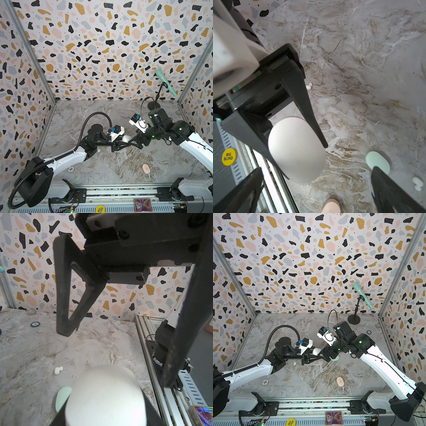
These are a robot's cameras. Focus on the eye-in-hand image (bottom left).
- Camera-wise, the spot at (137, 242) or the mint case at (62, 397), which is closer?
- the spot at (137, 242)
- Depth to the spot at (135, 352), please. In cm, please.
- 46.8 cm
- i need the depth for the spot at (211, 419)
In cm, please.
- 28.2 cm
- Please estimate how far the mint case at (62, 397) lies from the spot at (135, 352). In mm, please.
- 294 mm
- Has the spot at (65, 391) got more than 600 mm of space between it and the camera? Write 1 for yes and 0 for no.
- 0
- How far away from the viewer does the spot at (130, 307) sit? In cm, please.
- 70.4 cm
